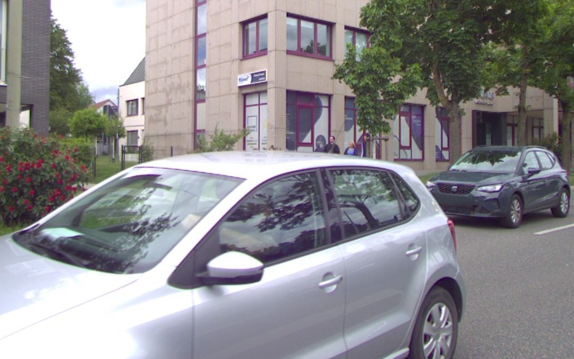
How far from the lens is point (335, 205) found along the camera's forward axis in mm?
4364

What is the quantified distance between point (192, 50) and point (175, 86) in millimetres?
2432

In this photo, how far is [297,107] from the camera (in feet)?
81.0

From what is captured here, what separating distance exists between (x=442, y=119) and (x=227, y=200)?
2984 cm

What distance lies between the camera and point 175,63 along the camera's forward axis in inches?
1162

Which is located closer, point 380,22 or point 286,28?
point 380,22

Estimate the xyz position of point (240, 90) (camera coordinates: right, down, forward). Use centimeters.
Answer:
(-219, -404, 2537)

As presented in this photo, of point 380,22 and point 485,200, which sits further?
point 380,22

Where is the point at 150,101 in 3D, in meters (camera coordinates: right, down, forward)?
(-8.19, -4.47, 31.79)

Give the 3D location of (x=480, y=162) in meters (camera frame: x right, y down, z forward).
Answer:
(4.37, -0.40, 13.17)

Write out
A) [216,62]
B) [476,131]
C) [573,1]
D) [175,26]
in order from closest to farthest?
[573,1], [216,62], [175,26], [476,131]

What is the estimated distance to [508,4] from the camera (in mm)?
18386

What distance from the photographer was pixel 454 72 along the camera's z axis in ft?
60.7

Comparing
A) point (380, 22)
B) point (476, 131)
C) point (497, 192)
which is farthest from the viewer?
point (476, 131)

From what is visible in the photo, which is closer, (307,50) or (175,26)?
(307,50)

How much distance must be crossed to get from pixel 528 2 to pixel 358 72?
6.35 m

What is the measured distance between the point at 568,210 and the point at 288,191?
11.2 metres

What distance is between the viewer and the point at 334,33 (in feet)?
84.8

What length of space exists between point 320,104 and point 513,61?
29.1 feet

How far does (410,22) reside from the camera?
729 inches

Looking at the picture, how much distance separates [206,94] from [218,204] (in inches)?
935

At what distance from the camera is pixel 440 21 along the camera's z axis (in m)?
17.8

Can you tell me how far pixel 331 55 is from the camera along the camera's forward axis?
25.9 m
